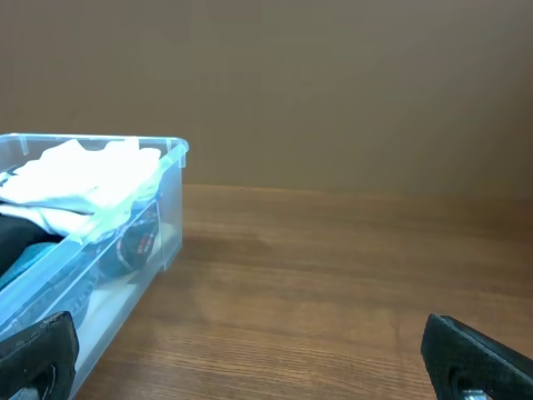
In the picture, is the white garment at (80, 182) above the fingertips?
yes
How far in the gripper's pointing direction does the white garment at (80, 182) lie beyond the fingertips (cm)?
22.3
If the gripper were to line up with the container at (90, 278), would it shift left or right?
left
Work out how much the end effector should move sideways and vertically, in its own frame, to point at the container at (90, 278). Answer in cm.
left: 13.6; down: 10.7
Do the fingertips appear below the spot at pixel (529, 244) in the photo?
yes
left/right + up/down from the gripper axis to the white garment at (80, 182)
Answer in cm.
left: 16.0; down: 4.8
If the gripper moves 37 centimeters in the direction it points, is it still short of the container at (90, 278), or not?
no
